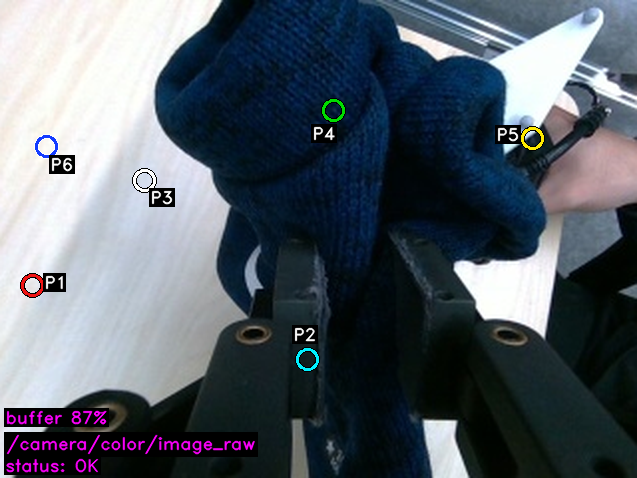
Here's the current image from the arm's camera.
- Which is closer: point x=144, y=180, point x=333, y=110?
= point x=333, y=110
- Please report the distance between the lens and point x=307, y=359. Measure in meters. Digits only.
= 0.079
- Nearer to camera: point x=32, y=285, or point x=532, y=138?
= point x=532, y=138
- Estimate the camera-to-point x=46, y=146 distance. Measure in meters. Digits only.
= 0.321
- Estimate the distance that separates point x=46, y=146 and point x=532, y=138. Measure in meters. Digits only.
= 0.333
